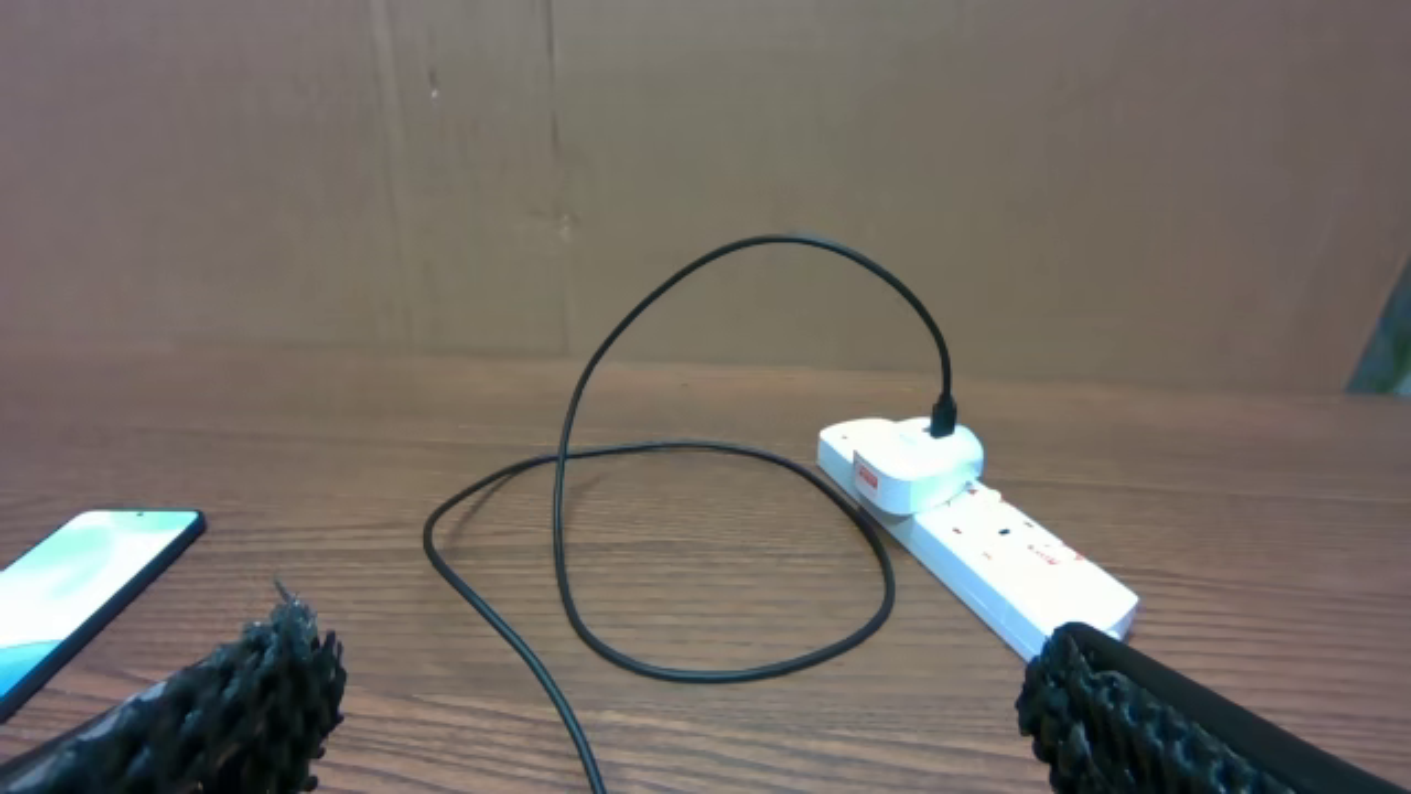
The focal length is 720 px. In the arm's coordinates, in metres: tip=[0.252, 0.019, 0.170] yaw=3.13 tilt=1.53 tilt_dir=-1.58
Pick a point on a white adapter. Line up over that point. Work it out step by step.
White adapter: pixel (905, 462)
Going straight down, the gripper lands: below the picture
Gap right in the picture ≈ 0.110 m
Gap up in the picture ≈ 0.259 m
Picture right, in the arm's axes = (cos(yaw), sin(yaw)) = (cos(3.13), sin(3.13)) = (-1.000, 0.012)
Picture up, in the arm's axes = (-sin(yaw), cos(yaw)) = (-0.012, -1.000)
Move = gap right × picture right + gap up × picture up = 0.110 × (-1.000, 0.012) + 0.259 × (-0.012, -1.000) = (-0.113, -0.258) m
New position = tip + move = (0.252, 0.019) + (-0.113, -0.258) = (0.139, -0.239) m
Distance to move = √((-0.113)² + (-0.258)²) = 0.282 m
Already lined up (within 0.02 m)? 0.282 ≥ 0.02, so no
